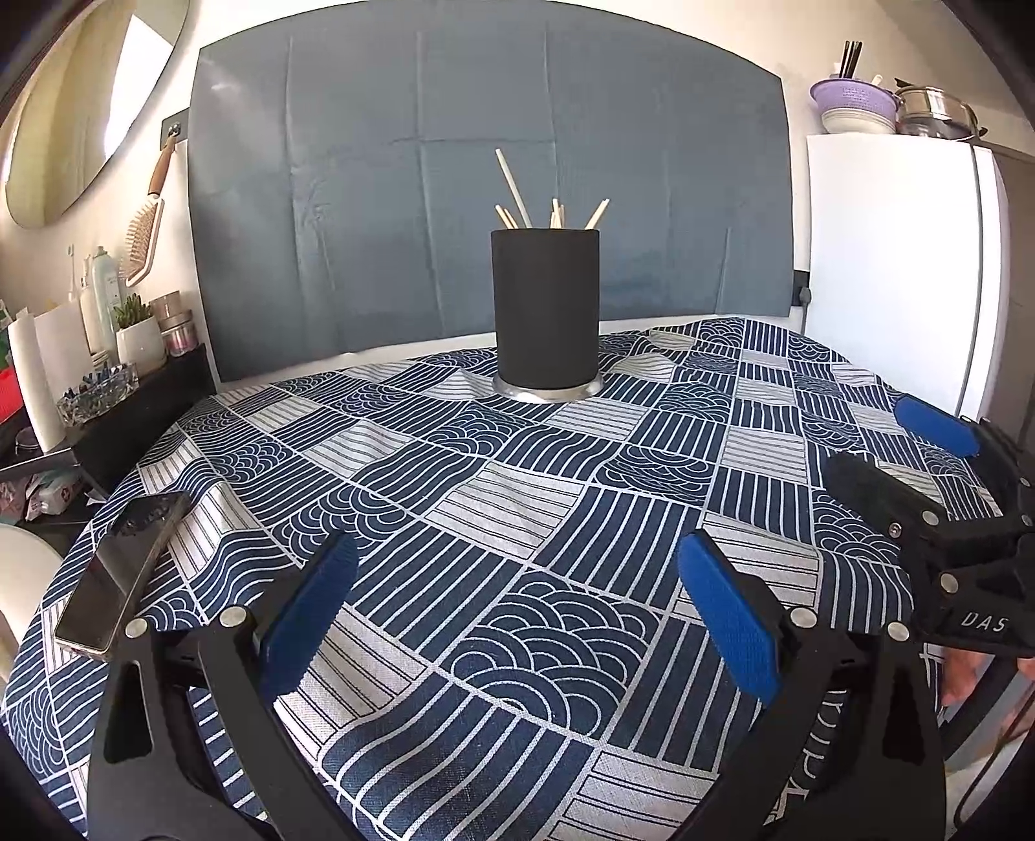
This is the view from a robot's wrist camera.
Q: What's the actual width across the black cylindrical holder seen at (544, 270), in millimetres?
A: I'd say 98 millimetres.
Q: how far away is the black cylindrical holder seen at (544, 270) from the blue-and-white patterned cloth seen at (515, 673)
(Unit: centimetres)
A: I'd say 29.8 centimetres.
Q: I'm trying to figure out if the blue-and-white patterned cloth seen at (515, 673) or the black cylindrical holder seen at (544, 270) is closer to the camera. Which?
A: The blue-and-white patterned cloth, it seems.
